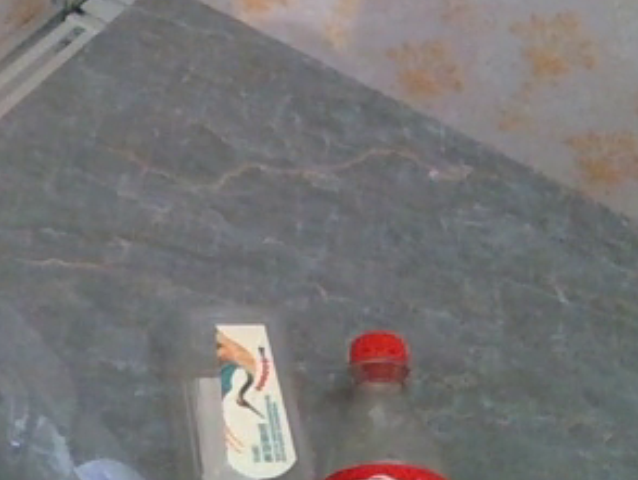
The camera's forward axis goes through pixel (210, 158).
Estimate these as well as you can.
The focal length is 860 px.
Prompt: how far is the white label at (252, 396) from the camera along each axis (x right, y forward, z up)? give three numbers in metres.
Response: [0.020, 0.398, -0.111]

